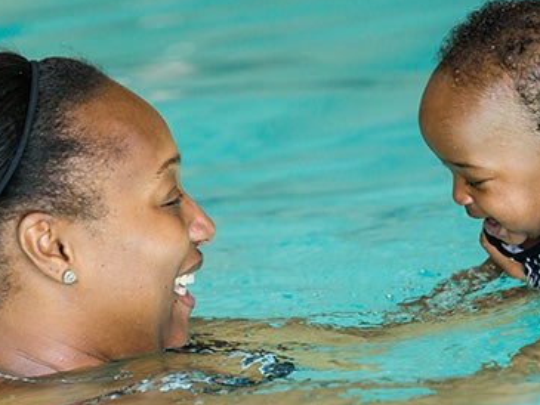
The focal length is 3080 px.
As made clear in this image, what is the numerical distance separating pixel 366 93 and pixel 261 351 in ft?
19.8

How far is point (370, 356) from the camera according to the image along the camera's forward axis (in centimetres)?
721

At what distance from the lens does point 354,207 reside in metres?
10.3

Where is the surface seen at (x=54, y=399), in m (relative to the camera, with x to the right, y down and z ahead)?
(-0.41, 0.38, 5.87)

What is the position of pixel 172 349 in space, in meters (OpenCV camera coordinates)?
(-0.21, 0.31, 6.57)

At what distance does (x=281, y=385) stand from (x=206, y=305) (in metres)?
2.75

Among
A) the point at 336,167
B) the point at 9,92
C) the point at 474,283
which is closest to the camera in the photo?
the point at 9,92

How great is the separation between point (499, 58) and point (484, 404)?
1.55 metres

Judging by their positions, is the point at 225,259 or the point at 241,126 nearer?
the point at 225,259

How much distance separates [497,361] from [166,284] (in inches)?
51.8

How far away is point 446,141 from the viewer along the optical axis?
7.41m

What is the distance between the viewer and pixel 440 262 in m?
9.18

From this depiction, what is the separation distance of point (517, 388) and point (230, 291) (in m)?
3.06

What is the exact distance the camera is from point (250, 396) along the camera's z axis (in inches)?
234

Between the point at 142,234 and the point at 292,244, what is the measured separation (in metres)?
3.80

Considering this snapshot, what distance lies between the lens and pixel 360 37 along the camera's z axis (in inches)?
559

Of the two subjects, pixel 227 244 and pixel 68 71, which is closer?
pixel 68 71

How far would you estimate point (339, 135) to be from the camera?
12.0m

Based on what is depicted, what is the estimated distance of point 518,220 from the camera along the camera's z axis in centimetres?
764

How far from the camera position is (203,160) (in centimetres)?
1184

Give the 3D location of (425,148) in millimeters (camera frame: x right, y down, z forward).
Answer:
(581, -202, 11528)

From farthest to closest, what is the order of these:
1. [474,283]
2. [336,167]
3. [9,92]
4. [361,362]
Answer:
[336,167] > [474,283] > [361,362] > [9,92]

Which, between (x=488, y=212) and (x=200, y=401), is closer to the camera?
(x=200, y=401)
